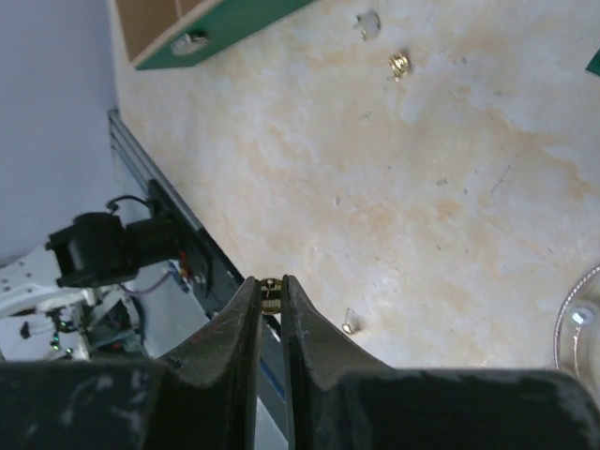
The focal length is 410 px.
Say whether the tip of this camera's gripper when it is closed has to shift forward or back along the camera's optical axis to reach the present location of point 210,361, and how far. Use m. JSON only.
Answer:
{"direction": "back", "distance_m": 0.076}

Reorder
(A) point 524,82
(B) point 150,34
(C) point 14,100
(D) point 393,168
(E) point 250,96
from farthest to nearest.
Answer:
(C) point 14,100, (B) point 150,34, (E) point 250,96, (D) point 393,168, (A) point 524,82

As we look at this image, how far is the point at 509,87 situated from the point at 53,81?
2.247ft

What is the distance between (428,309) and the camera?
240 millimetres

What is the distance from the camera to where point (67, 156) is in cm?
71.2

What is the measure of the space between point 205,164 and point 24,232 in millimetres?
528

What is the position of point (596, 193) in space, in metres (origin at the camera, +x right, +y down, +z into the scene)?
(0.113, -0.012, 0.158)

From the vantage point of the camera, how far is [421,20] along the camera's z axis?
196 millimetres

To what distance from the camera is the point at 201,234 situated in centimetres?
49.6

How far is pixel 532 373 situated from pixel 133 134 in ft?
2.228

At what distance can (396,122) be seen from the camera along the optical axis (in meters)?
0.223

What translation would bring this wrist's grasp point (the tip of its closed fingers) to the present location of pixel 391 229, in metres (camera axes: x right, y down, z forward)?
(0.065, -0.019, 0.098)

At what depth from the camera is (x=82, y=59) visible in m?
0.636

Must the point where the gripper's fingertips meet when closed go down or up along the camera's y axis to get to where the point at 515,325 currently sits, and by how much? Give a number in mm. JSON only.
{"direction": "down", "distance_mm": 27}

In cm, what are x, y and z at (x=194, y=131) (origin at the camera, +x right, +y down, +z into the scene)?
(-11.6, -10.2, 44.0)

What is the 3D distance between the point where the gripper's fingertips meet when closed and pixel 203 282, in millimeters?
394

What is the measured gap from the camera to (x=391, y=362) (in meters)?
0.278

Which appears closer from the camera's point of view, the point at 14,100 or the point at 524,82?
the point at 524,82

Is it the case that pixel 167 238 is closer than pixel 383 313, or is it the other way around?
pixel 383 313

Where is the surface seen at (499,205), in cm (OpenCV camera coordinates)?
(9.1, -0.9, 18.9)

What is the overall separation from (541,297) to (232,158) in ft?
0.926

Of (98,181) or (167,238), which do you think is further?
(98,181)

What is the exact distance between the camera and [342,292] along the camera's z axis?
0.991ft

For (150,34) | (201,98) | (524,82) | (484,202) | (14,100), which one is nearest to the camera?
(524,82)

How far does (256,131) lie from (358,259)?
0.141 m

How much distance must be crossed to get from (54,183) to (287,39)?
0.634m

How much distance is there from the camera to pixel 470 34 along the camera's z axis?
17.9 cm
